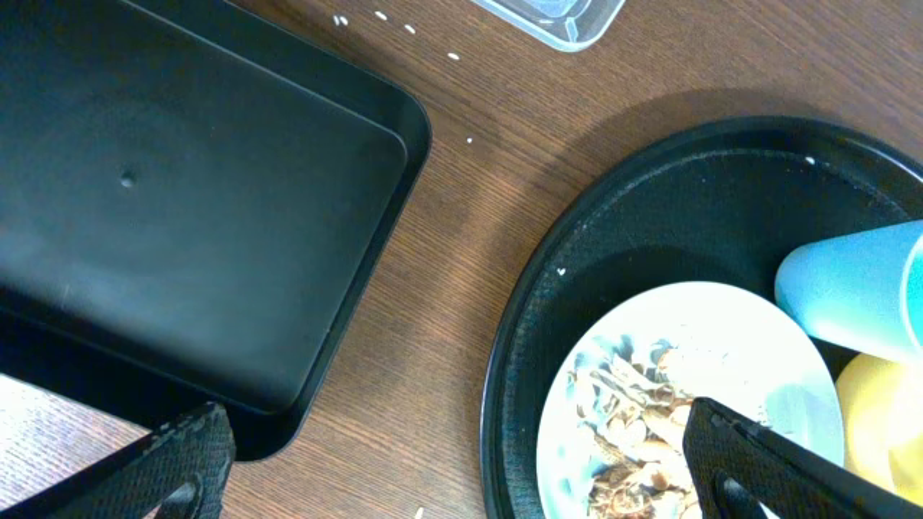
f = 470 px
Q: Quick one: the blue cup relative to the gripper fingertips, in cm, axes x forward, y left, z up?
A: (14.0, -19.8, 2.6)
